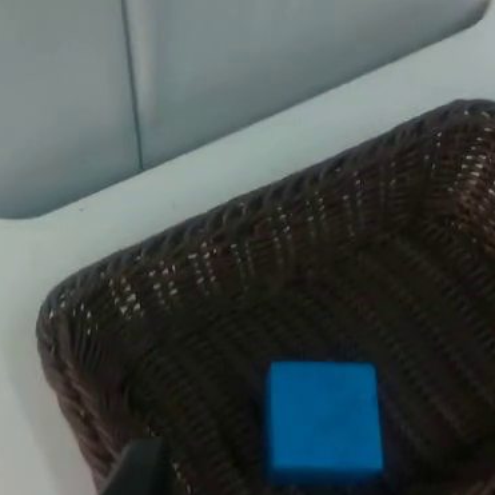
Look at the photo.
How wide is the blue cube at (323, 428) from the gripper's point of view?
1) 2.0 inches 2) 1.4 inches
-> 1)
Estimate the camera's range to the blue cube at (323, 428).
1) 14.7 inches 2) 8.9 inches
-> 1)
